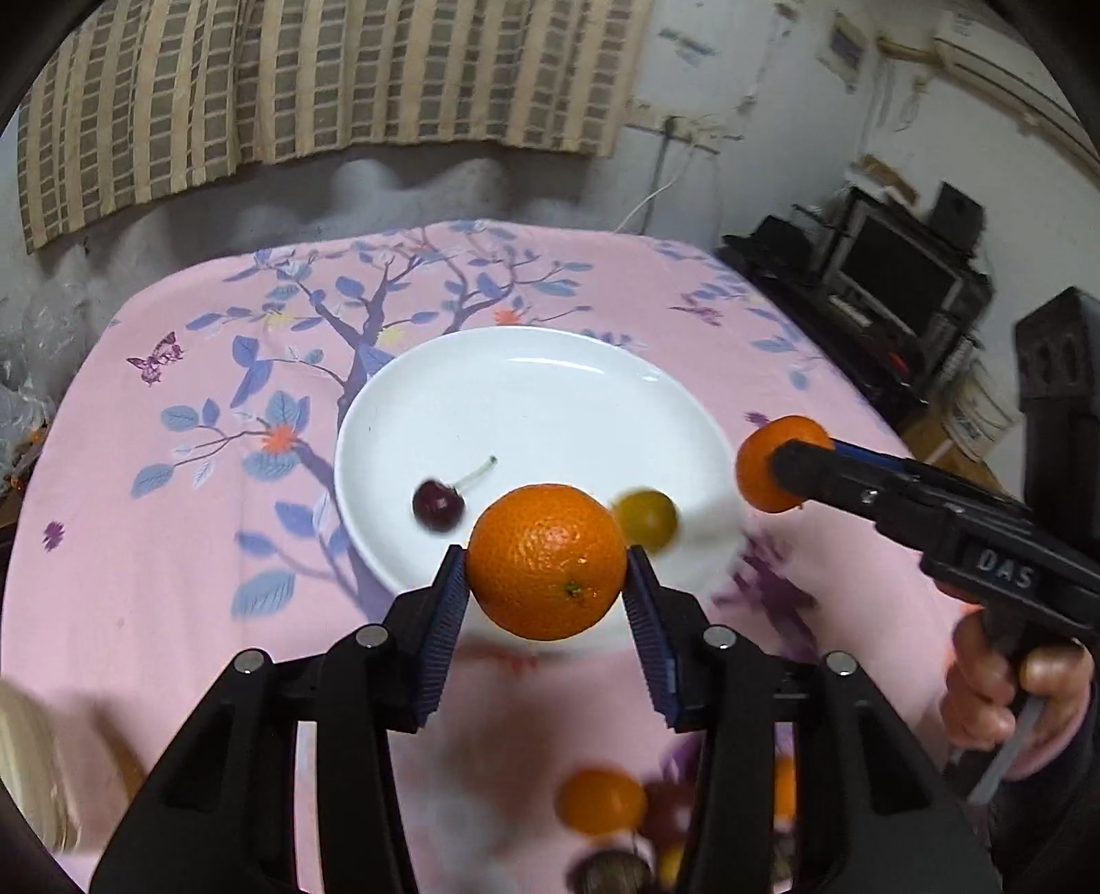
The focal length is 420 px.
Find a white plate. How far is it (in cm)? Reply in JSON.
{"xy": [567, 408], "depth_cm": 31.3}
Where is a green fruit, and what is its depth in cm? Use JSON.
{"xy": [647, 516], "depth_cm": 21.9}
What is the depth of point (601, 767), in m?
0.159
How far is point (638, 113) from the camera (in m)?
0.779
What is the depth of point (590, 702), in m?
0.181
